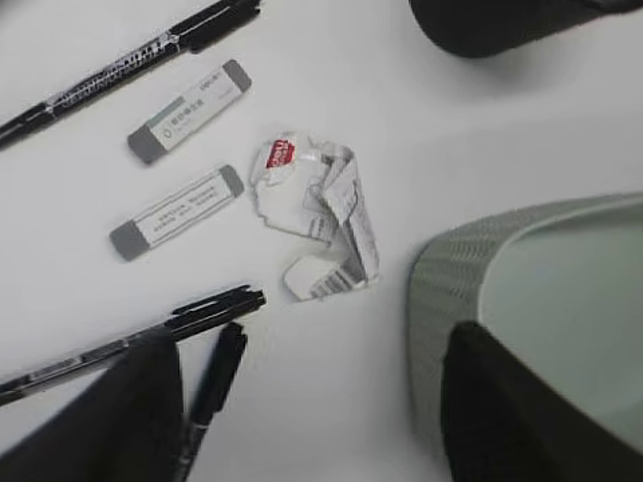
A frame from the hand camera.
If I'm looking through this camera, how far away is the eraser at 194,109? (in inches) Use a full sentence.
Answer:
Along the camera's viewing axis, the eraser at 194,109 is 11.9 inches out.
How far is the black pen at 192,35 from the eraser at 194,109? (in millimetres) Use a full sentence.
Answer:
Measured point to point, the black pen at 192,35 and the eraser at 194,109 are 34 millimetres apart.
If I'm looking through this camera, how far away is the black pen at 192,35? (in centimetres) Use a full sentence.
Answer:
The black pen at 192,35 sits 30.3 centimetres from the camera.
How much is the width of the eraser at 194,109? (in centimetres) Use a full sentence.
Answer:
The eraser at 194,109 has a width of 1.6 centimetres.
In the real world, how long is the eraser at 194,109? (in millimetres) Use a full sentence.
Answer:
From one end to the other, the eraser at 194,109 is roughly 64 millimetres.
